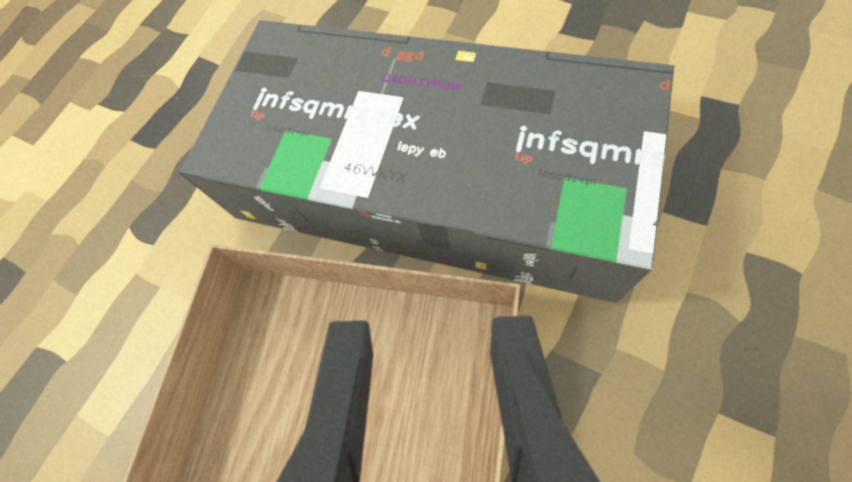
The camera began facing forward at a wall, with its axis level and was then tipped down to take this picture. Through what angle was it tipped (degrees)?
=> 67
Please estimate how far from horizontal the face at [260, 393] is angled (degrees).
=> 0
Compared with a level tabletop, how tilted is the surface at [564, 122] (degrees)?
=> 0
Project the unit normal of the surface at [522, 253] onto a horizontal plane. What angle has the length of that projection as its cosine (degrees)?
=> 0
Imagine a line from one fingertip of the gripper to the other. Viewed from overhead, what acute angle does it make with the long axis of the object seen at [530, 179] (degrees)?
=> 17
